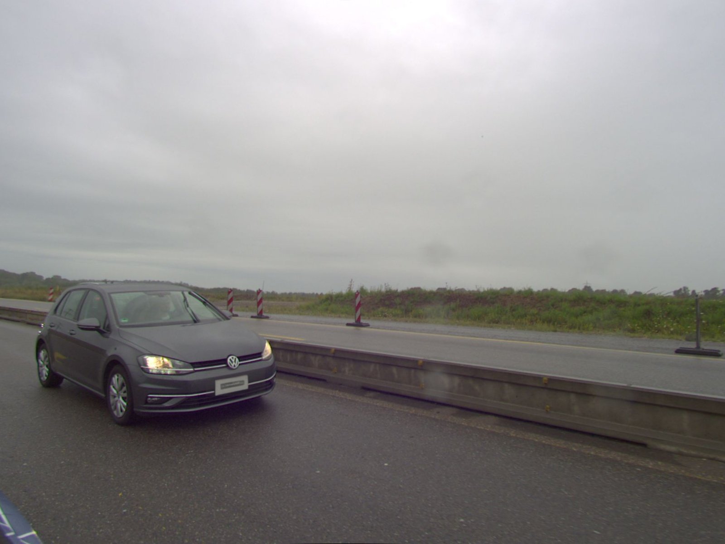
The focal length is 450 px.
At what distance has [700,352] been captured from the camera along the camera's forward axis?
9850mm

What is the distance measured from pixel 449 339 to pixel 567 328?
272 inches

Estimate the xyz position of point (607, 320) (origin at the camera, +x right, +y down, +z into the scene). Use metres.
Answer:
(9.66, 1.87, 18.15)

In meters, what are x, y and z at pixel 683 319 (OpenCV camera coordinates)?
(11.50, 1.66, 16.59)

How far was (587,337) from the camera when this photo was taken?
13128 mm

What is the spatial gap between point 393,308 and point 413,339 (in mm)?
13125

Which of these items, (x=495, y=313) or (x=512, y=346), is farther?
(x=495, y=313)

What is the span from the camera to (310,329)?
14733mm

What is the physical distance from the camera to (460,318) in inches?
855

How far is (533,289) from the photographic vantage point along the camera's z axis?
884 inches

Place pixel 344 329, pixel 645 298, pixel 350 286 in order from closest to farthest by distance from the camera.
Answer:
pixel 344 329 → pixel 645 298 → pixel 350 286

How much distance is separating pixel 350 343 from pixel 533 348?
168 inches

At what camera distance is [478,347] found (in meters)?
10.6

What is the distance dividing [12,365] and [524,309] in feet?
61.1

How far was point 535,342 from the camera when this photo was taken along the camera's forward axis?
1204 cm

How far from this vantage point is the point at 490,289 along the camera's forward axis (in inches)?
924

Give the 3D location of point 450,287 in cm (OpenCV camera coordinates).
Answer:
(484, 83, 2513)

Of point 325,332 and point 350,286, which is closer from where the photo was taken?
point 325,332

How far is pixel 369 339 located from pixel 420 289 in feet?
49.6

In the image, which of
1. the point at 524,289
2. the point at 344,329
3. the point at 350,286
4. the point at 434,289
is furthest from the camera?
the point at 350,286

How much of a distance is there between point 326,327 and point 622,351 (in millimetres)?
9235

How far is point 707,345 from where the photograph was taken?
11419 millimetres
